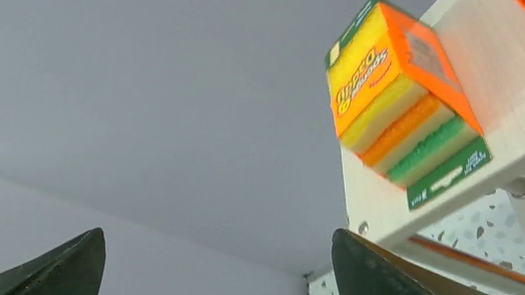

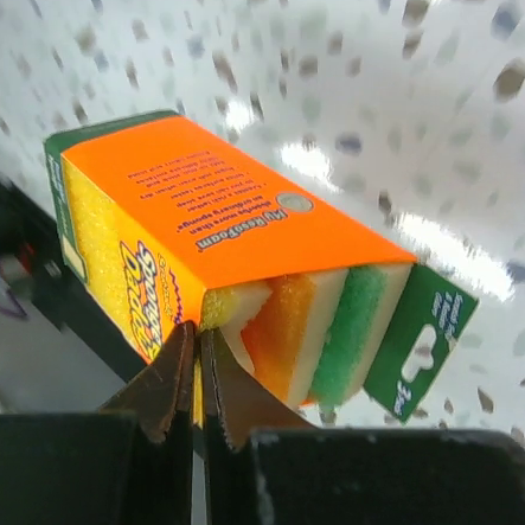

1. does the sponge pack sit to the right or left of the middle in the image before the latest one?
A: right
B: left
A: right
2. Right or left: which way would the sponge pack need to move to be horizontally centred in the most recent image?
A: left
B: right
B: right
